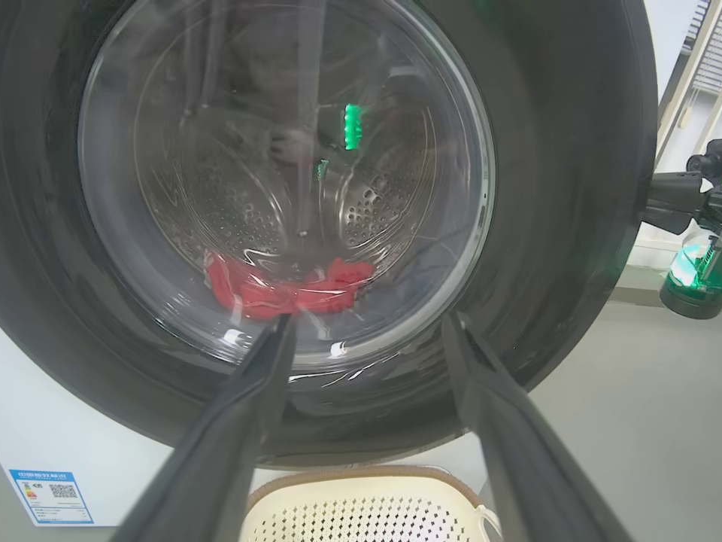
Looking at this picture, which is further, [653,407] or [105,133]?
[653,407]

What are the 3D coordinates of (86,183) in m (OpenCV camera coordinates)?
(-0.206, -0.066, 0.278)

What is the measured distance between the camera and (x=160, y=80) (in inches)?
11.18

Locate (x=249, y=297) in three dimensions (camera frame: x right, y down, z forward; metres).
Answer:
(-0.115, 0.029, 0.382)

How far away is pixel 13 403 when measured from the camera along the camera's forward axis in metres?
0.346

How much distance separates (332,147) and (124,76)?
0.162 meters

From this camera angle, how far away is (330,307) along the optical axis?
39.5 centimetres

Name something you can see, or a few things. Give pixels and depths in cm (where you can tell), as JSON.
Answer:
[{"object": "red clothes", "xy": [286, 289], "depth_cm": 39.6}, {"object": "door", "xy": [564, 225]}]

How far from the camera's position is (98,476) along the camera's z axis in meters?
0.399

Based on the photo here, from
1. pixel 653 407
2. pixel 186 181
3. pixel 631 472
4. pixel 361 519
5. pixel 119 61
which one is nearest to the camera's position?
pixel 119 61

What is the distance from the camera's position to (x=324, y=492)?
434 millimetres

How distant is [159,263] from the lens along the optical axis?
13.42 inches

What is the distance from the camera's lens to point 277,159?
1.113ft

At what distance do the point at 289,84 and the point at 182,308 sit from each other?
220 millimetres

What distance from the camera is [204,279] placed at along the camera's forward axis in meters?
0.369

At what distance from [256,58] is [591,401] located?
3.182ft

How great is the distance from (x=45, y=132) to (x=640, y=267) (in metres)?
1.857

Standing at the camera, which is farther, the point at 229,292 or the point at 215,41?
the point at 229,292
